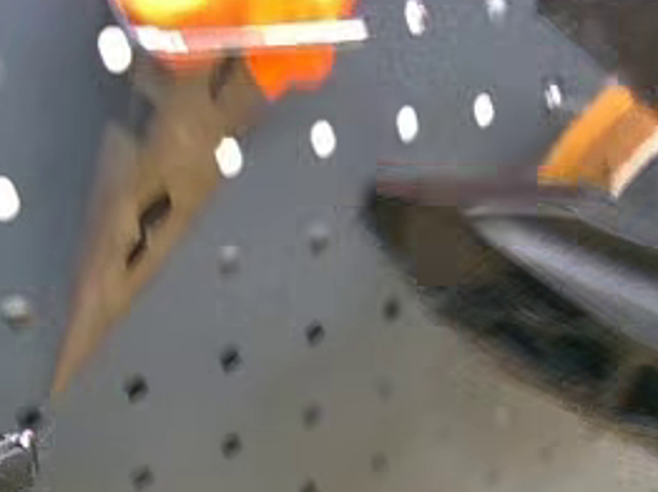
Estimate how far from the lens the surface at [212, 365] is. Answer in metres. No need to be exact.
The camera sees the surface at [212, 365] at a depth of 0.21 m.
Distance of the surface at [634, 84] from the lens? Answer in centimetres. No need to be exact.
Along the camera's viewing axis, the surface at [634, 84] is 17 cm out.
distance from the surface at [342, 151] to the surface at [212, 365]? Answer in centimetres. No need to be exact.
The actual distance between the surface at [342, 151] and the surface at [212, 365] is close to 5 cm.
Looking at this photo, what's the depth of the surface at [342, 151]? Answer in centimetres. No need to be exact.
The z-distance from the camera to the surface at [342, 151] is 21 cm.
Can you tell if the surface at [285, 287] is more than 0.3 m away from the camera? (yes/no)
No.
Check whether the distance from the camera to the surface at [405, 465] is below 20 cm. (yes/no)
No.
